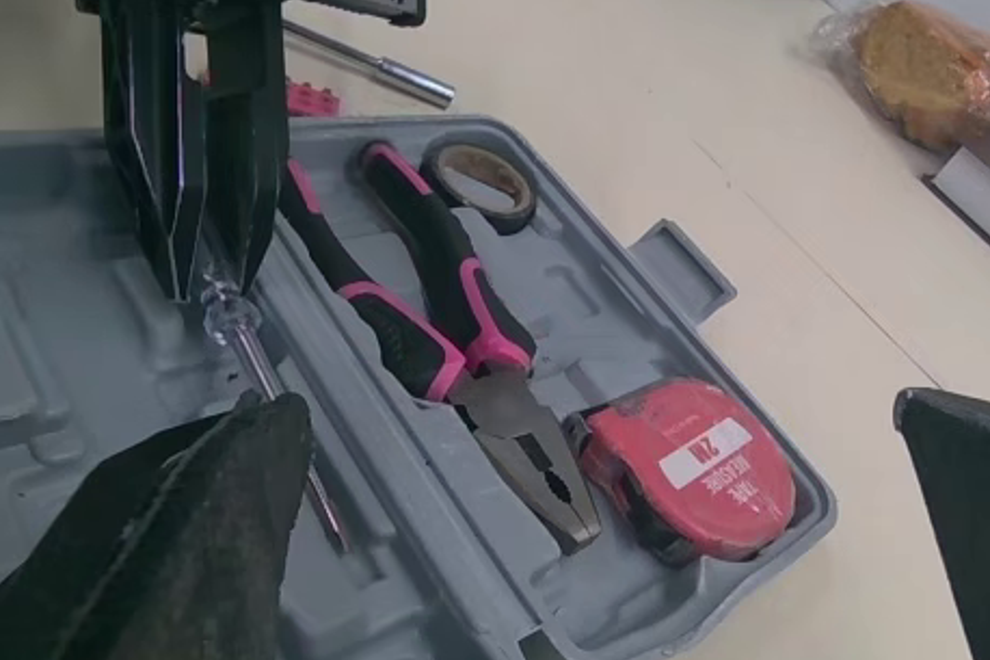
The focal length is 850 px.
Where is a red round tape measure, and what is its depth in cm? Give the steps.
Position in the image: (690, 468)
Edge pixels: (629, 396), (757, 548)
Size in pixels = √((757 - 629)² + (548 - 396)²) = 199 px
Physical size ≈ 5.7 cm
Depth = focal length × physical size / size in pixels = 850 × 5.7 / 199 = 24.3 cm
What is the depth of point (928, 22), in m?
0.590
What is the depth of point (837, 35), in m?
0.673
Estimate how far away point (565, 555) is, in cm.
22.1
